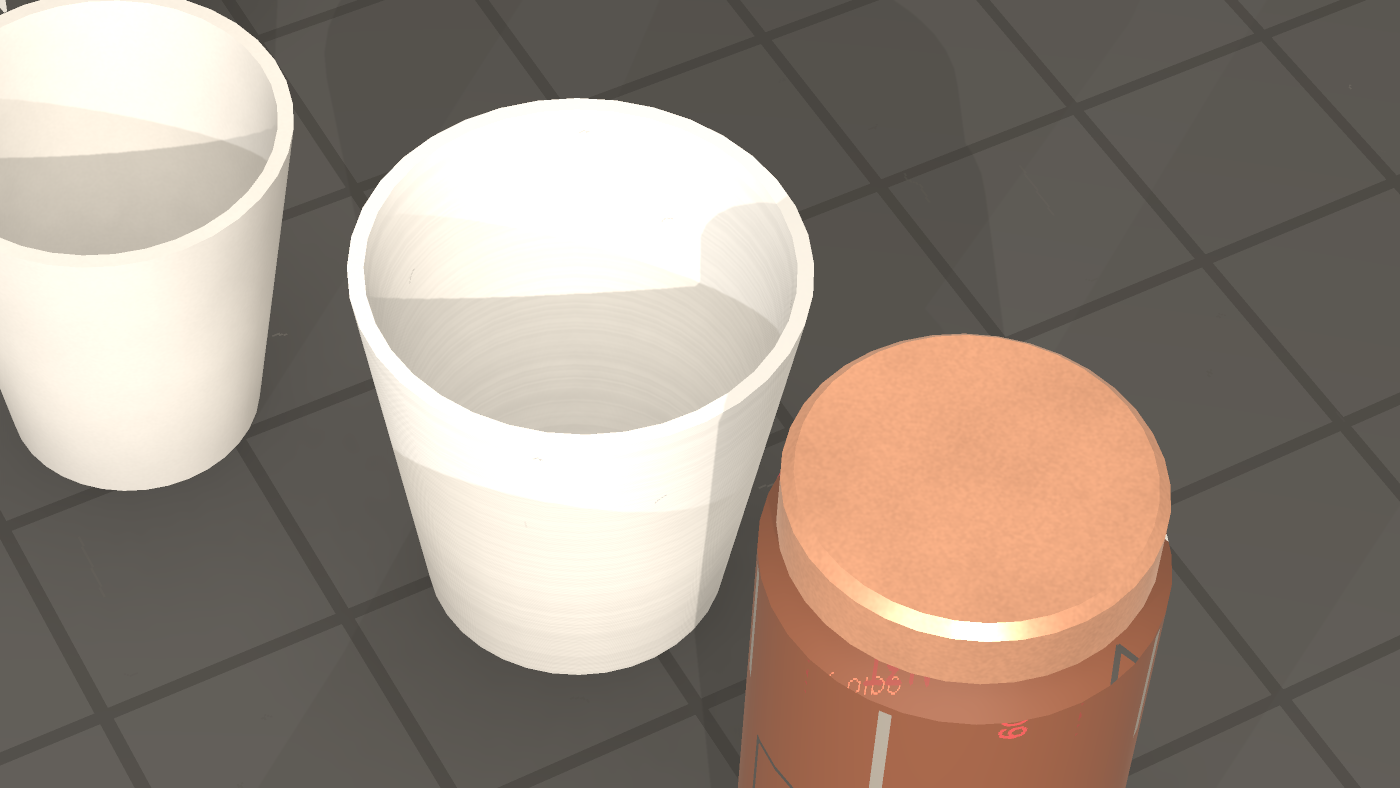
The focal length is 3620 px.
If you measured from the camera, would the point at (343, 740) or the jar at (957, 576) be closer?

Of the point at (343, 740) and the jar at (957, 576), the lower depth value goes to the jar at (957, 576).

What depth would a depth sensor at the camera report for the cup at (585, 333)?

The estimated depth of the cup at (585, 333) from the camera is 0.714 metres.

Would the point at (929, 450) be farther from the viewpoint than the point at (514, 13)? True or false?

False.

